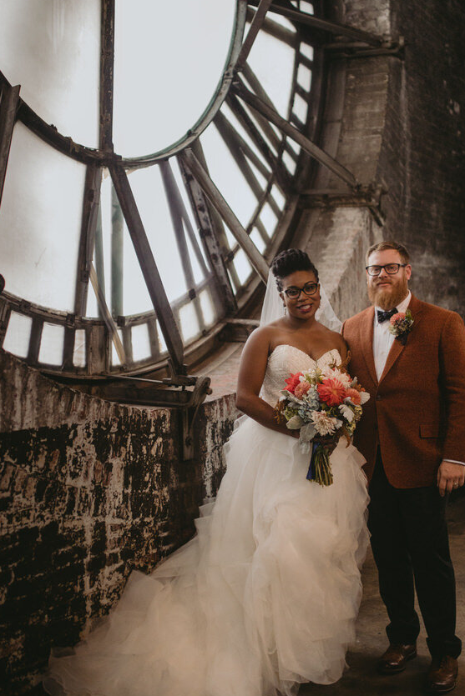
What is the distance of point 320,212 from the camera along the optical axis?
5.79 metres

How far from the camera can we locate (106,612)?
11.0ft

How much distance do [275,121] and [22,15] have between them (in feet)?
6.34

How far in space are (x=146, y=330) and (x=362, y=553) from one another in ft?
5.50

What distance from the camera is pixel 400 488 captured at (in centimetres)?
322

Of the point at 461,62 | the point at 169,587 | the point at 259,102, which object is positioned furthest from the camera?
the point at 461,62

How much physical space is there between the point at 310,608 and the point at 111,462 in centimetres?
99

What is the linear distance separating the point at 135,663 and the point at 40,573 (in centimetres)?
50

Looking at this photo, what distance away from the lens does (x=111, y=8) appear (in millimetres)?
4061

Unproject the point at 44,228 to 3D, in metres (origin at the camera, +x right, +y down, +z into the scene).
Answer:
(-0.88, -0.56, 3.72)

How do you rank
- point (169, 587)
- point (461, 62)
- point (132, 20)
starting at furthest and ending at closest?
point (461, 62) → point (132, 20) → point (169, 587)

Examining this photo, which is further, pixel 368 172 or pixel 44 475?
pixel 368 172

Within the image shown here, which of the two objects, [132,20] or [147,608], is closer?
[147,608]

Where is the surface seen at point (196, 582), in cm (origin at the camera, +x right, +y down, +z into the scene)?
(-15, 99, 341)

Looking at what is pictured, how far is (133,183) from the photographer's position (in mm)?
4321

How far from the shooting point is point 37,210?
12.1 ft

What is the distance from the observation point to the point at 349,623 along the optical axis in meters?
3.25

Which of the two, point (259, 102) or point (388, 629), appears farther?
point (259, 102)

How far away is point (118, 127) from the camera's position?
4153mm

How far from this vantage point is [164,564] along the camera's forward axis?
3544 mm

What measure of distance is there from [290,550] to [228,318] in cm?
214

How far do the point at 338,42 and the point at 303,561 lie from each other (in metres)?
4.19

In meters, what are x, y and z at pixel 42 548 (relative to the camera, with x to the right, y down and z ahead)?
(-0.71, 0.75, 3.03)
